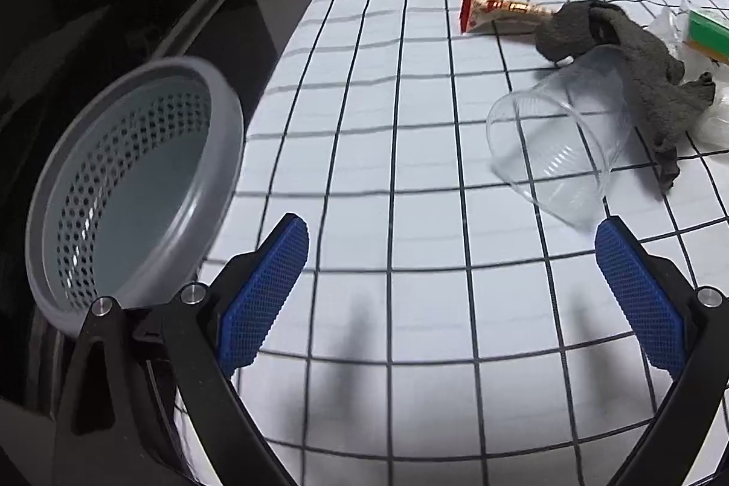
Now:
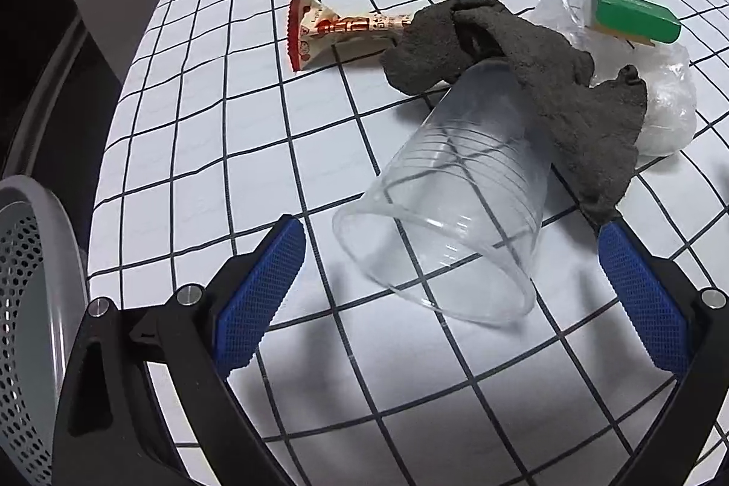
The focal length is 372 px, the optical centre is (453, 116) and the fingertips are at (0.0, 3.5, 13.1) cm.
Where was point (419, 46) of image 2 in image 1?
[562, 26]
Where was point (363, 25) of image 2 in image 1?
[522, 8]
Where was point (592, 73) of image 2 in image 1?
[681, 77]
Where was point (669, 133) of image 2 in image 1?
[727, 127]
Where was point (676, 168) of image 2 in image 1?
out of view
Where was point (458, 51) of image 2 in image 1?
[588, 34]
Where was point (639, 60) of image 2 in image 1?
[718, 73]
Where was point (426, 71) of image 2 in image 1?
[564, 44]
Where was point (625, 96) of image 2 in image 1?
[699, 93]
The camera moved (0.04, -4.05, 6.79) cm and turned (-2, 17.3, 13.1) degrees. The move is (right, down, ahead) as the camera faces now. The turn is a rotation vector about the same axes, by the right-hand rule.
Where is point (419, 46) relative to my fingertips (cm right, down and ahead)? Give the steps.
In image 1: (562, 26)
Lens distortion: too large to triangulate
Depth by eye ≈ 16.1 cm
Right of the camera = (x - centre x) · depth / focal length = (419 - 453) · 16.1 / 372 = -1.5 cm
Down from the camera = (y - centre y) · depth / focal length = (46 - 116) · 16.1 / 372 = -3.0 cm
From the fingertips = (right, down, depth) - fingertips = (-1.5, -3.0, 16.1) - (0.0, 3.5, 13.1) = (-1.5, -6.5, 3.0) cm
Would closing now pinch that exact spot? no
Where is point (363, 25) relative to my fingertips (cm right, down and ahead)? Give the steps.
In image 1: (522, 8)
Lens distortion: too large to triangulate
Depth by eye ≈ 20.1 cm
Right of the camera ≈ -5.1 cm
Down from the camera ≈ -5.1 cm
From the fingertips = (right, down, depth) - fingertips = (-5.1, -5.1, 20.1) - (0.0, 3.5, 13.1) = (-5.1, -8.6, 7.0) cm
Would closing now pinch that exact spot? no
